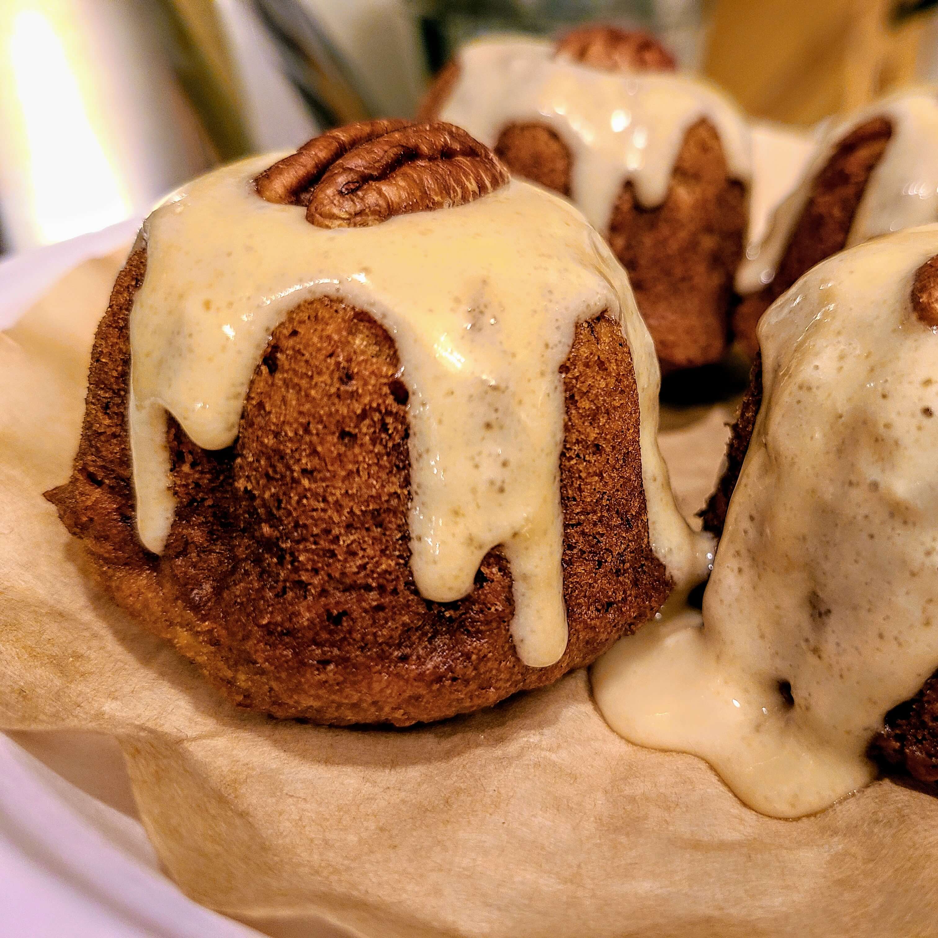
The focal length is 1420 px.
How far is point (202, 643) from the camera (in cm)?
15.6
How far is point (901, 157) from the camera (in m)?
0.21
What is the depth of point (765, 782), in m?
0.15
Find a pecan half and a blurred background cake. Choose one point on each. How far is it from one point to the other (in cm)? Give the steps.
Pecan half: pixel (382, 172), depth: about 15.5 cm
Blurred background cake: pixel (623, 163), depth: about 21.6 cm
Difference across the image: about 3.6 cm
Depth difference = 21.6 - 15.5 = 6.1 cm
Straight-line distance = sqrt(difference across the image^2 + depth difference^2) = sqrt(3.6^2 + 6.1^2) = 7.1 cm
